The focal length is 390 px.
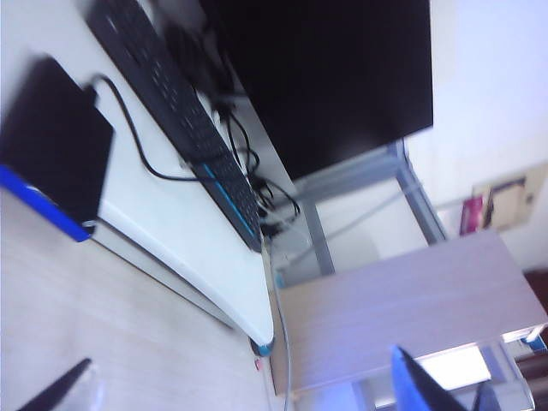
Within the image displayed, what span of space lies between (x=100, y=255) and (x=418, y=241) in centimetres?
74.4

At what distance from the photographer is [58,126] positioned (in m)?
0.262

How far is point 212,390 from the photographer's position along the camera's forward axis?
1.637ft

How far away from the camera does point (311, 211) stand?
3.449 feet

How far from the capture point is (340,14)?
59.1 cm

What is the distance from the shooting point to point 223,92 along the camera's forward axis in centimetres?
72.9

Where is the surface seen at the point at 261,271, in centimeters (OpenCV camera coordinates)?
(-3.5, 11.6, 69.1)

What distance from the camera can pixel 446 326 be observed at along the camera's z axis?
0.700m

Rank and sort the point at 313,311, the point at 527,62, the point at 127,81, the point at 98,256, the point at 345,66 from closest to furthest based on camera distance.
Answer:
the point at 98,256, the point at 127,81, the point at 345,66, the point at 313,311, the point at 527,62

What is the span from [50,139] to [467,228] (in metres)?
1.507

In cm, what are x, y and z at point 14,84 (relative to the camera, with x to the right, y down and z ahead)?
(-17.3, -7.9, 25.2)

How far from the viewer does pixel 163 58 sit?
0.500m

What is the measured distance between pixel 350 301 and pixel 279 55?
18.78 inches

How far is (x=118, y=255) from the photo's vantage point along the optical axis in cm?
39.9

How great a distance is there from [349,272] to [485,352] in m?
0.293

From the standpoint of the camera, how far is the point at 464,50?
2.821 feet

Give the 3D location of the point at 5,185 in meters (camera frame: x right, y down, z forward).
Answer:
(-0.151, -0.012, 0.213)

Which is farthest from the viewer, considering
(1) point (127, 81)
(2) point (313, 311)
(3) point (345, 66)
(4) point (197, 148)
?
(2) point (313, 311)

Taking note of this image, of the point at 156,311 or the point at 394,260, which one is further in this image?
the point at 394,260

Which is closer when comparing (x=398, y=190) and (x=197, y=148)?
(x=197, y=148)

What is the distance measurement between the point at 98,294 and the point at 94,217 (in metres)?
0.117

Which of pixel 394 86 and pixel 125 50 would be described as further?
pixel 394 86

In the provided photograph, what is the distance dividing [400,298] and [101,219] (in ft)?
1.936
